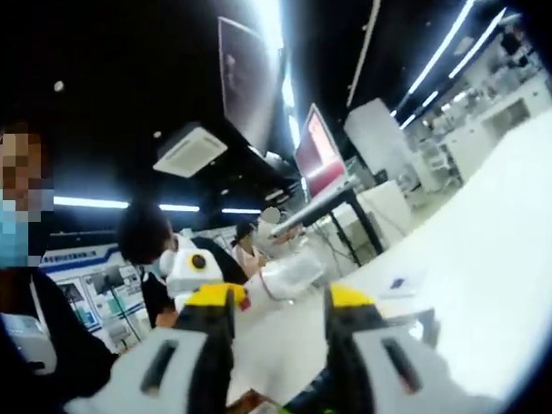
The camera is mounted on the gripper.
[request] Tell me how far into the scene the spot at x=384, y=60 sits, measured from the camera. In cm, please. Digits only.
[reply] 249.7
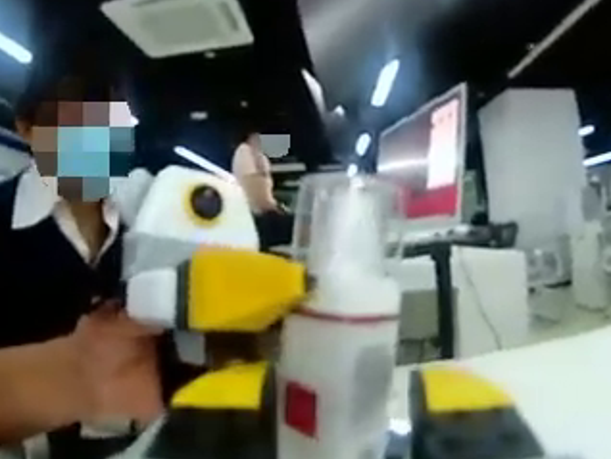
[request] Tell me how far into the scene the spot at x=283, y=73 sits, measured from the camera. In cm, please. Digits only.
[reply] 402.3
